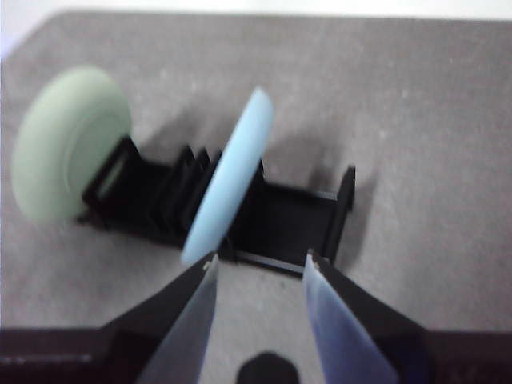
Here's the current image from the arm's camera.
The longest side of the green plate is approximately 18.2 centimetres.
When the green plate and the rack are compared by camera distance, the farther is the rack.
